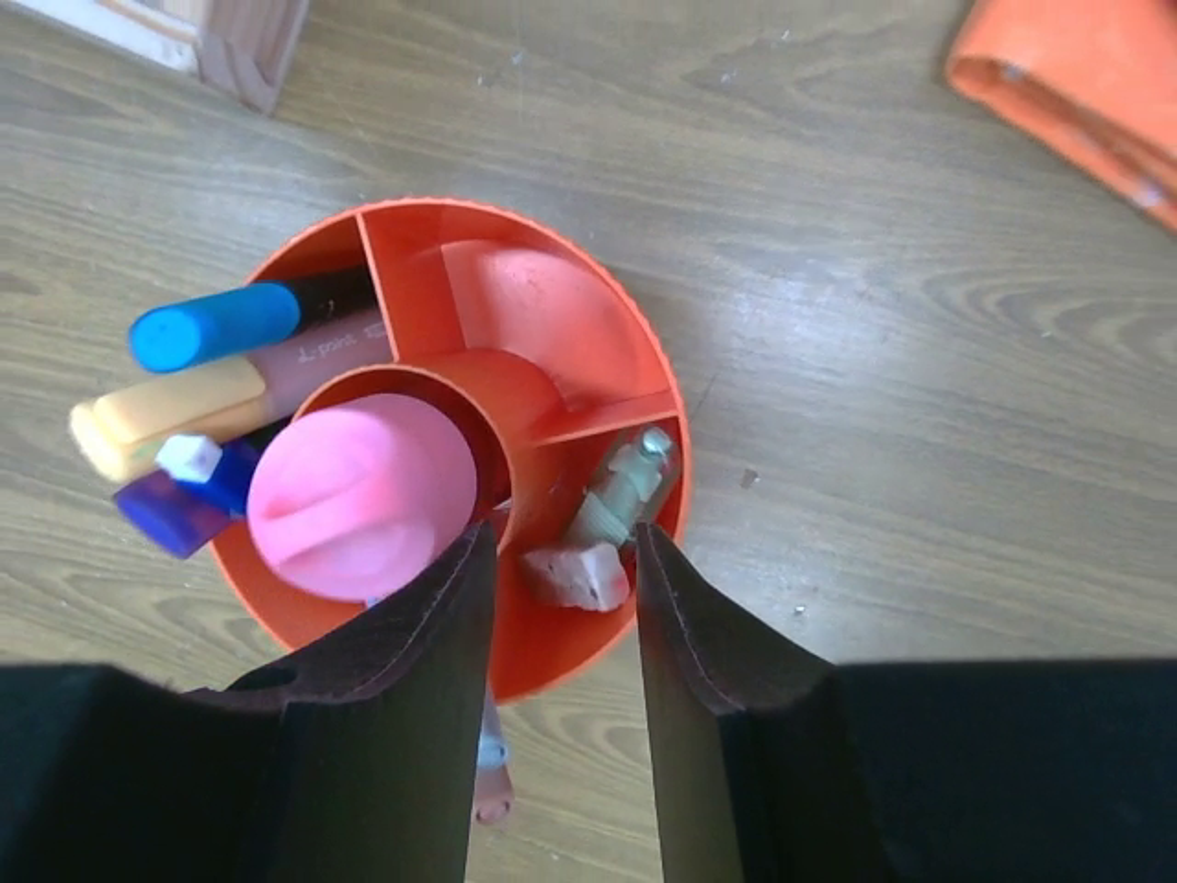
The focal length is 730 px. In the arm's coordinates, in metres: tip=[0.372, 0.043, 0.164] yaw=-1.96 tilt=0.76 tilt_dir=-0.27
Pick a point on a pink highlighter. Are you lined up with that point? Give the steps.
Pink highlighter: pixel (365, 486)
Going straight down, the gripper lands at: (602, 480)
Offset right in the picture ≈ -0.037 m
Offset up in the picture ≈ 0.013 m
Picture right, in the arm's axes = (cos(yaw), sin(yaw)) = (cos(-1.96), sin(-1.96)) = (-0.379, -0.925)
Picture up, in the arm's axes = (-sin(yaw), cos(yaw)) = (0.925, -0.379)
Move = offset right × picture right + offset up × picture up = -0.037 × (-0.379, -0.925) + 0.013 × (0.925, -0.379) = (0.026, 0.029) m
Goal = tip + move = (0.372, 0.043) + (0.026, 0.029) = (0.398, 0.072) m
Distance to move = √(0.026² + 0.029²) = 0.039 m
Lined up (within 0.02 m)? 0.039 ≥ 0.02, so no
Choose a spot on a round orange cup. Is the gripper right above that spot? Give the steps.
Round orange cup: pixel (517, 335)
Going straight down, the gripper lands at: (602, 480)
Offset right in the picture ≈ -0.035 m
Offset up in the picture ≈ 0.046 m
Picture right, in the arm's axes = (cos(yaw), sin(yaw)) = (cos(-1.96), sin(-1.96)) = (-0.379, -0.925)
Picture up, in the arm's axes = (-sin(yaw), cos(yaw)) = (0.925, -0.379)
Move = offset right × picture right + offset up × picture up = -0.035 × (-0.379, -0.925) + 0.046 × (0.925, -0.379) = (0.056, 0.015) m
Goal = tip + move = (0.372, 0.043) + (0.056, 0.015) = (0.428, 0.058) m
Distance to move = √(0.056² + 0.015²) = 0.058 m
Lined up (within 0.02 m)? 0.058 ≥ 0.02, so no
